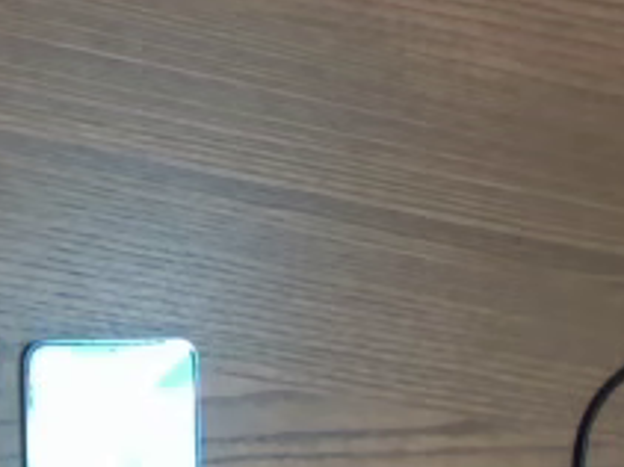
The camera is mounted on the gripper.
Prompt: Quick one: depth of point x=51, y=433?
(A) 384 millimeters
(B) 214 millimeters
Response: (A)

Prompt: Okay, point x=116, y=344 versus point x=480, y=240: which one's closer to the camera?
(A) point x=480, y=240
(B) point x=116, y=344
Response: (B)

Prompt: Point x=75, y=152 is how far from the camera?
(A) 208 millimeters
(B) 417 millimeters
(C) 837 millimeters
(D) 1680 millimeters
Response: (B)

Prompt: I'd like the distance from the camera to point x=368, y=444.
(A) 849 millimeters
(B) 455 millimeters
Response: (B)

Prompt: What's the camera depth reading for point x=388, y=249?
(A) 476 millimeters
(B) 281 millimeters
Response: (A)

